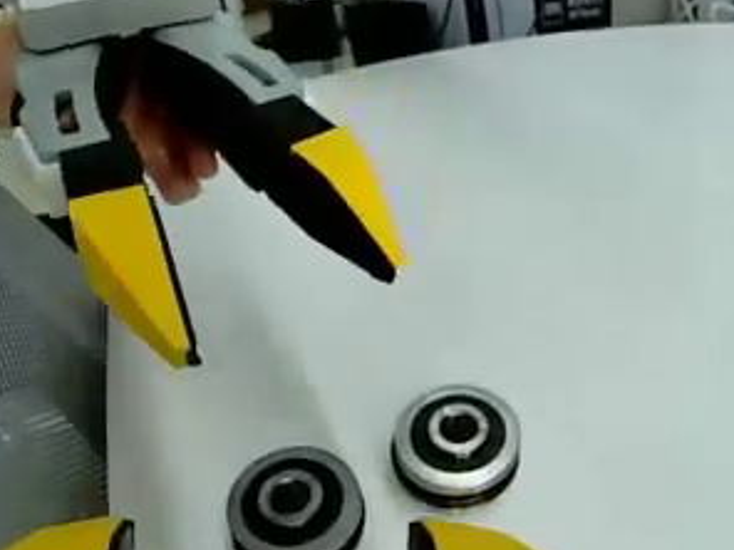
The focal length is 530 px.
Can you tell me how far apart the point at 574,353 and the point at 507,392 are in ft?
0.123

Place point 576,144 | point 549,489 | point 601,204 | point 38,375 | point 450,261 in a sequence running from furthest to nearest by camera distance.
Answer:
point 576,144 > point 601,204 > point 450,261 > point 38,375 > point 549,489

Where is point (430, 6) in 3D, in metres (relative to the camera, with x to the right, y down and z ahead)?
(0.311, -1.143, 2.043)

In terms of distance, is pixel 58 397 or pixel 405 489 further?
pixel 58 397

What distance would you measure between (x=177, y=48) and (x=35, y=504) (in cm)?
18.4

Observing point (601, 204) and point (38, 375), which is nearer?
point (38, 375)

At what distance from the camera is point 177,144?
0.199m

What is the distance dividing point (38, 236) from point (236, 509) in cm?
21.5

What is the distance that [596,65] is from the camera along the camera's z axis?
0.539m

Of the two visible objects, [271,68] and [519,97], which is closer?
[271,68]

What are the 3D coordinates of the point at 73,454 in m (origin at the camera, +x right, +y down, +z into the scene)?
(-0.125, 0.080, 0.193)

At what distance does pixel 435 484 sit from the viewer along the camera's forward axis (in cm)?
15.4

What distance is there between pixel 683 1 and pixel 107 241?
2.491m

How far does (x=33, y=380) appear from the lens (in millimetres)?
202

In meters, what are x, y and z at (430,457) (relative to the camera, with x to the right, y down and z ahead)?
(0.021, 0.057, 0.160)

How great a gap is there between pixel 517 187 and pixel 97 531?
0.985ft

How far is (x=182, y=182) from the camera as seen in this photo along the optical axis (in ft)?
0.688

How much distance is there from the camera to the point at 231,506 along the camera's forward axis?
0.487 feet

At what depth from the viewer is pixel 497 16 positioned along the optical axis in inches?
71.63

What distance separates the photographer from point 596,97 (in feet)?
1.481

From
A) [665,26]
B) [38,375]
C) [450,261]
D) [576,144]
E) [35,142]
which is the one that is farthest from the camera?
[665,26]

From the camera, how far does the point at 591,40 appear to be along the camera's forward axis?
2.124ft

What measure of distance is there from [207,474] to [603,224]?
0.805ft
